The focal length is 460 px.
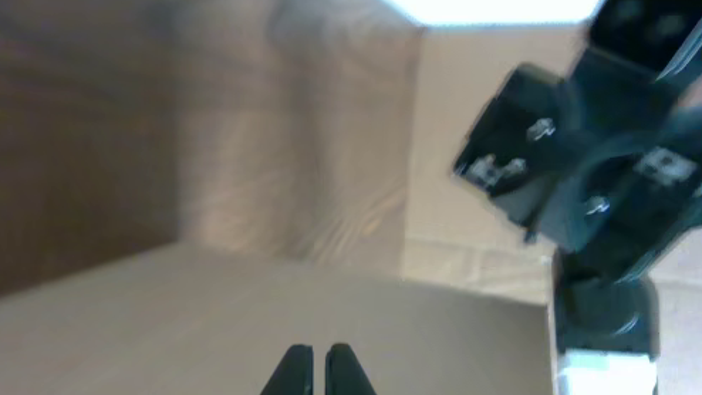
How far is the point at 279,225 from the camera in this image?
0.456 metres

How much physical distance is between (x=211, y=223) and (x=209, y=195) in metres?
0.023

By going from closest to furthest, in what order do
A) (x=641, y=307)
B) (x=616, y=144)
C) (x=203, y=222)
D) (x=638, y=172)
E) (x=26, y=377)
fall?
(x=26, y=377), (x=616, y=144), (x=638, y=172), (x=641, y=307), (x=203, y=222)

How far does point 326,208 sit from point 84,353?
1.332 feet

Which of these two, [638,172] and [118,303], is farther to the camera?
[638,172]

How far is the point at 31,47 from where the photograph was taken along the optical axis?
0.205 meters

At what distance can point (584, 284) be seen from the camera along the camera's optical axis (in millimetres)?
295

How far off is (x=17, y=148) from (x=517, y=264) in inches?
34.04

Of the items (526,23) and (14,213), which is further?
(526,23)

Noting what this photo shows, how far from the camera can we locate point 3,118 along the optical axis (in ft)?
0.644

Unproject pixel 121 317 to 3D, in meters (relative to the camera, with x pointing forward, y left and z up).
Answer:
(0.198, 0.103, -0.054)

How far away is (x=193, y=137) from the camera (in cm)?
32.0

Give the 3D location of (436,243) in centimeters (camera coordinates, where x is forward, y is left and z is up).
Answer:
(94.9, -17.2, -9.4)

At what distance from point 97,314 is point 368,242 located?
1.865 ft

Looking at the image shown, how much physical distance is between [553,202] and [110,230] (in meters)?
0.233

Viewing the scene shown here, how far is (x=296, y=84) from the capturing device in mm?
454

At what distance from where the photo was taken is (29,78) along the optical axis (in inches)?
8.06

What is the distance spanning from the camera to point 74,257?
0.784ft

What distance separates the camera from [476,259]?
931 mm

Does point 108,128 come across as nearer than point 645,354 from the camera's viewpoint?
Yes

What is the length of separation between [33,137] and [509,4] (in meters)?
0.690

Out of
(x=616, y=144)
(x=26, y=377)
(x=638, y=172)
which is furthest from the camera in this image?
(x=638, y=172)

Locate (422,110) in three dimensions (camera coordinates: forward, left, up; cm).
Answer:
(90.8, -13.7, 16.9)
